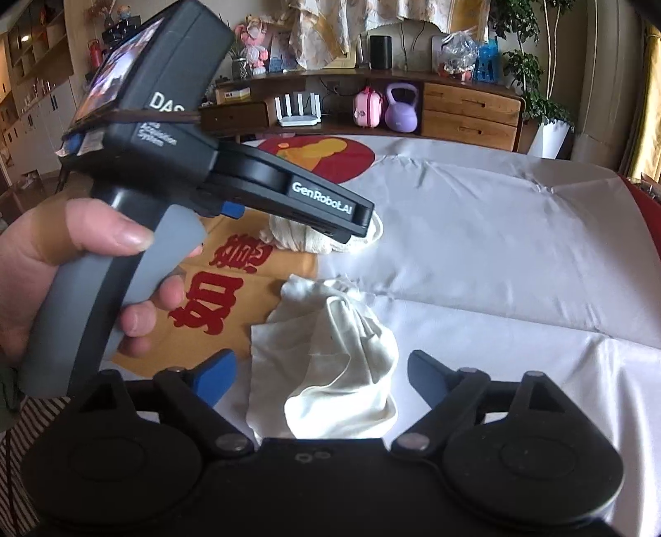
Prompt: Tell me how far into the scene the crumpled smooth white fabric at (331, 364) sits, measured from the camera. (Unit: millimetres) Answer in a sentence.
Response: The distance from the camera to the crumpled smooth white fabric at (331, 364) is 167mm.

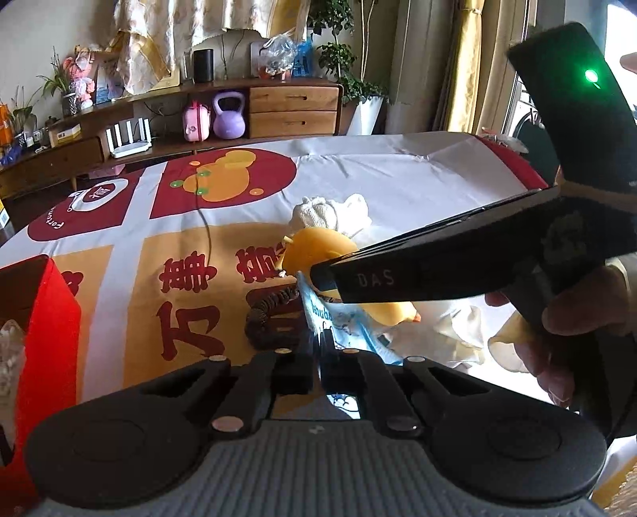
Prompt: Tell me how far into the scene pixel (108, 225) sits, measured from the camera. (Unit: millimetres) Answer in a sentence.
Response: The distance from the camera to pixel (108, 225) is 312mm.

